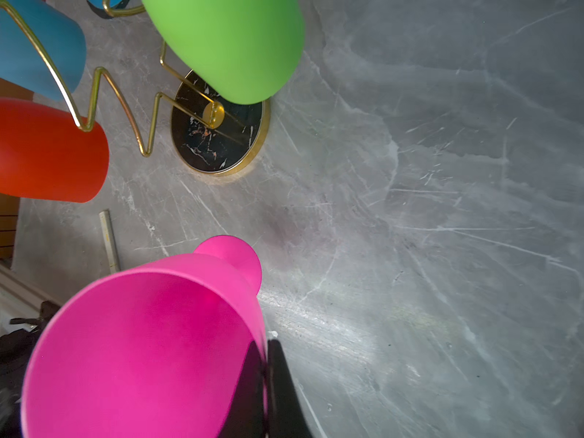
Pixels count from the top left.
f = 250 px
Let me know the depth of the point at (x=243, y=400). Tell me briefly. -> 65 mm from the camera.
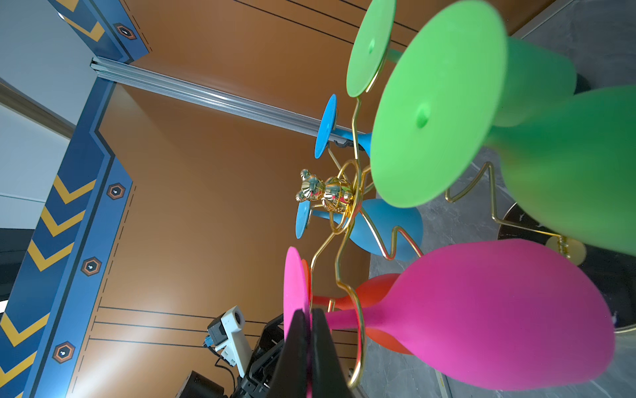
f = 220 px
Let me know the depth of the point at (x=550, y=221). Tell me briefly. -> 117 mm from the camera.
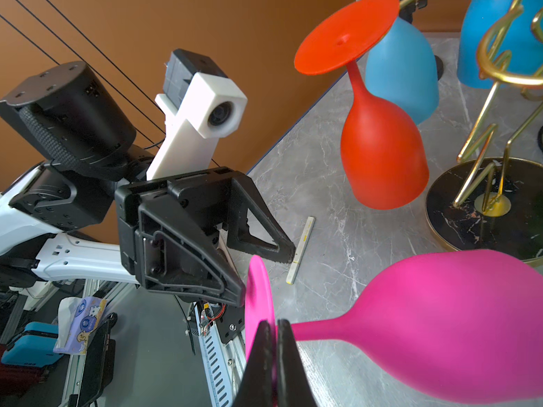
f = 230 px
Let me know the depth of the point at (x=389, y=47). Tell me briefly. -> 247 mm from the camera.
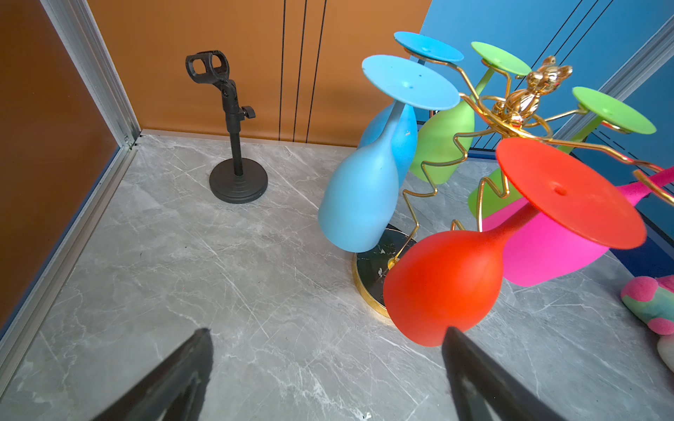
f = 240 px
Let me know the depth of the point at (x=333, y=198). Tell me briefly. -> 245 mm from the camera.
